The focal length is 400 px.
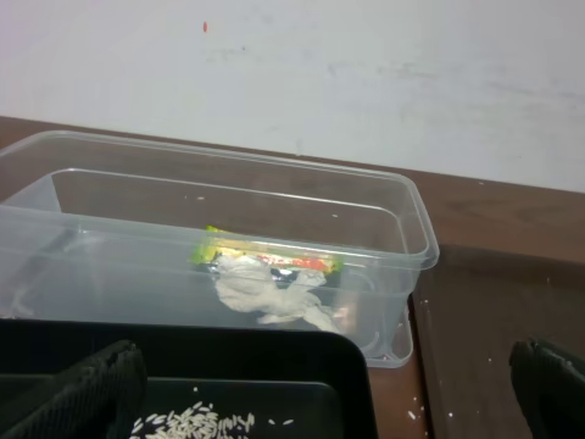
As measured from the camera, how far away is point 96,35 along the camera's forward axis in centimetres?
57.4

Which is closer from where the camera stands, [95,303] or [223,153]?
[95,303]

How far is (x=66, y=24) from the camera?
573 millimetres

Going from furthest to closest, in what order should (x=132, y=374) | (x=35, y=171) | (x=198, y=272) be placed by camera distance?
(x=35, y=171) > (x=198, y=272) > (x=132, y=374)

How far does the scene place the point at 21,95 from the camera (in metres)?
0.635

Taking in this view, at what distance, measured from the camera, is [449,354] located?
0.300 metres

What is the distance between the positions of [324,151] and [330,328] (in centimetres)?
38.0

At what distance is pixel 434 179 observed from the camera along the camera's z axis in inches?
22.81

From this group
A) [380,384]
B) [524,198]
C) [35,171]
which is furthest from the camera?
[524,198]

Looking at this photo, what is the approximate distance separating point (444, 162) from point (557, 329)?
32.4 cm

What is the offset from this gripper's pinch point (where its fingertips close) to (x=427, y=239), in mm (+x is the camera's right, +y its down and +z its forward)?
(80, -21, 154)

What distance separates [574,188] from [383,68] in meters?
0.360

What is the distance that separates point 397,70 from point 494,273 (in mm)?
307

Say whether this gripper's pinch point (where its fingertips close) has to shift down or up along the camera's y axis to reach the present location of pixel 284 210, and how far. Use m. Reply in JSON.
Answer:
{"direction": "up", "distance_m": 0.042}

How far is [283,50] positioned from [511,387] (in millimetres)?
479

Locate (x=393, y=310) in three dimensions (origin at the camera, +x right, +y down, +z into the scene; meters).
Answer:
(0.067, 0.060, 0.258)

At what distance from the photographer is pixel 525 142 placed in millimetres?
560

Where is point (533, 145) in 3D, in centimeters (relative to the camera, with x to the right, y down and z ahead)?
(36.1, -11.1, 56.2)

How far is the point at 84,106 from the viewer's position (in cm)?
62.9

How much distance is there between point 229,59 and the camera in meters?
0.563

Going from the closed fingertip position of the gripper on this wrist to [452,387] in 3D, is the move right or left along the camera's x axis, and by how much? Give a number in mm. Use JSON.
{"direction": "right", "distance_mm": 108}

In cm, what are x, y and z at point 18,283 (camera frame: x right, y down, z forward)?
(-18.6, 4.4, 28.4)

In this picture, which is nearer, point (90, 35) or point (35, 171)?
point (35, 171)

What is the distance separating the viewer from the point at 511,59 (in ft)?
1.669

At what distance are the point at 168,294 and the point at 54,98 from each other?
0.511 meters

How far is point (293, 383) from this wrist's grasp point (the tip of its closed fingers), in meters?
0.194

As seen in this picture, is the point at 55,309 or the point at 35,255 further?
the point at 55,309
